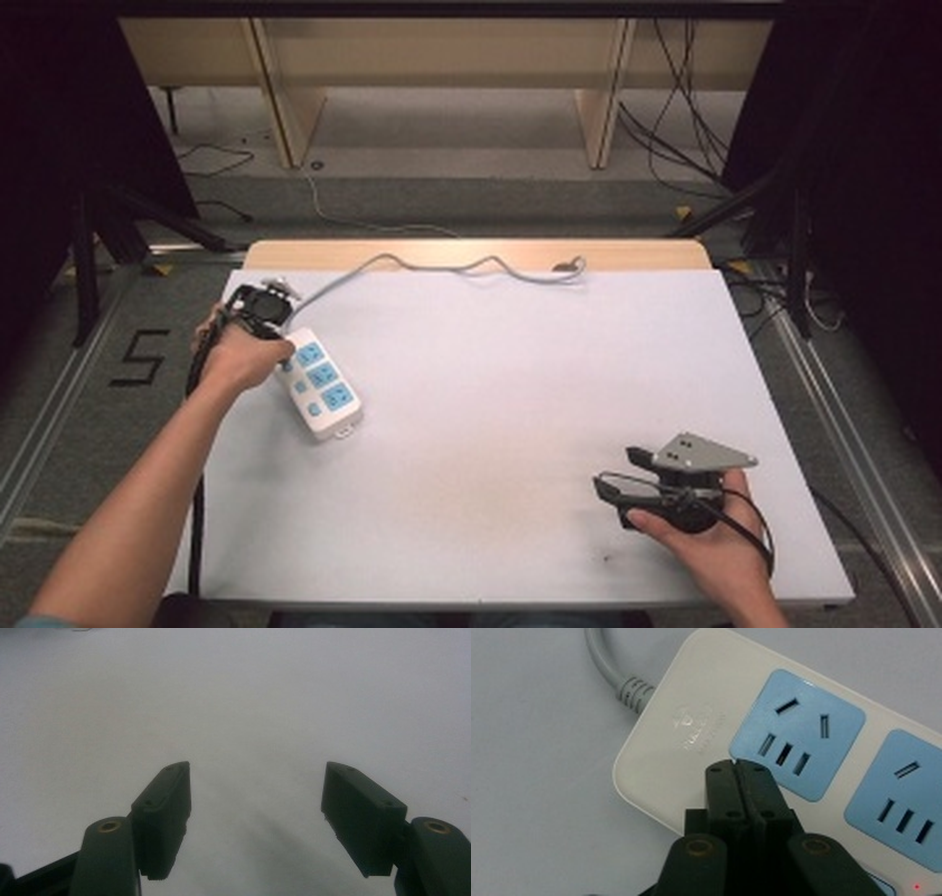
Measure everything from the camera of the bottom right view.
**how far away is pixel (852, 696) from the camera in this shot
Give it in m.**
0.118 m

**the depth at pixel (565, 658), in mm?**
167 mm

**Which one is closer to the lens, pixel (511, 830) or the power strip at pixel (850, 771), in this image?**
the power strip at pixel (850, 771)

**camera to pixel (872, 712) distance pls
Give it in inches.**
4.6 in

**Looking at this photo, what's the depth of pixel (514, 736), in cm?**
16.6 cm

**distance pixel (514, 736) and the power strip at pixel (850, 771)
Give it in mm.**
147 mm

